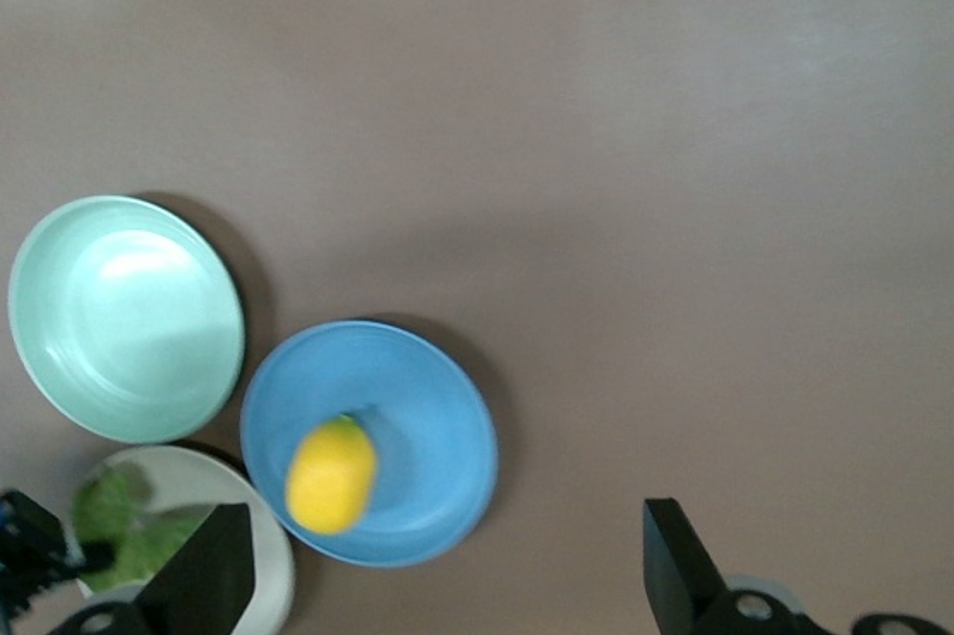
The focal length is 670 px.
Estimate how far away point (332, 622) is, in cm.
55.8
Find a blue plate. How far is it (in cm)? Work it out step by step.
Pixel: (371, 371)
Endpoints: (242, 443), (495, 443)
Size in pixels = 495 - 242 = 253 px
Actual size ≈ 19.6 cm
Distance from the camera = focal length × actual size / size in pixels = 670 × 19.6 / 253 = 51.9 cm
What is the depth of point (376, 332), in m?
0.489
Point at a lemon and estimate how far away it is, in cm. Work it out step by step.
Pixel: (332, 471)
Endpoints: (316, 530), (348, 418)
Size in pixels = √((348 - 316)² + (530 - 418)²) = 116 px
Actual size ≈ 8.0 cm
Distance from the camera = focal length × actual size / size in pixels = 670 × 8.0 / 116 = 46.2 cm
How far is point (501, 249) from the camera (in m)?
0.482
